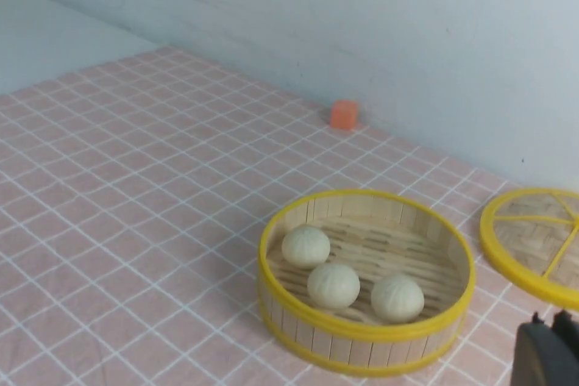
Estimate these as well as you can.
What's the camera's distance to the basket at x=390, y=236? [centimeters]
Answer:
about 64.4 cm
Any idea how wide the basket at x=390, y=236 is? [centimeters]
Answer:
about 20.3 cm
